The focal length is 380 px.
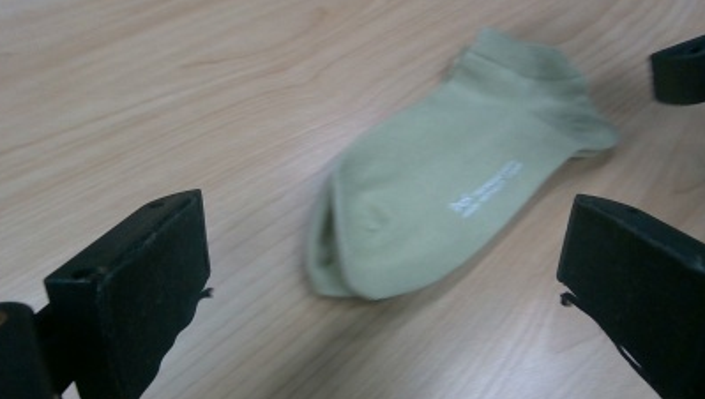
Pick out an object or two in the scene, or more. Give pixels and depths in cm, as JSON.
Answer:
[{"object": "sock", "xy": [451, 182], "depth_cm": 19.4}]

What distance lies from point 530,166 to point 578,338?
0.084 meters

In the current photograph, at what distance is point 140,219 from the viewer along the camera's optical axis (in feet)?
0.253

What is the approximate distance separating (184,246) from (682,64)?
0.164 m

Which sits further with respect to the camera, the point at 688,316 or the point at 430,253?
the point at 430,253

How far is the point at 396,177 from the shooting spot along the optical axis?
182 millimetres

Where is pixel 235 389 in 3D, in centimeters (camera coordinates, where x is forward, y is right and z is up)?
(14.0, -4.3, -7.0)

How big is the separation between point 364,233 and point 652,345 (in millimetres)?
112

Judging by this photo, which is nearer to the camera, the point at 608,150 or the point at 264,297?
the point at 264,297

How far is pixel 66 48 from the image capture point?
0.208 metres

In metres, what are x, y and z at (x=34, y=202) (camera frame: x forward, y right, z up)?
(0.164, -0.138, -0.001)

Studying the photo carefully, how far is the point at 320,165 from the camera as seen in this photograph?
0.626 ft

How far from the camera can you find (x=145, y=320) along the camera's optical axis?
0.069 meters

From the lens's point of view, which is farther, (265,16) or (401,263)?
(265,16)

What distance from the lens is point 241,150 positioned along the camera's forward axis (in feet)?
0.621

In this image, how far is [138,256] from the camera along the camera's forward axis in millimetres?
67

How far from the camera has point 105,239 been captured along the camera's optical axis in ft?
0.228

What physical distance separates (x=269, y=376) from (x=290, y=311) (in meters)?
0.025
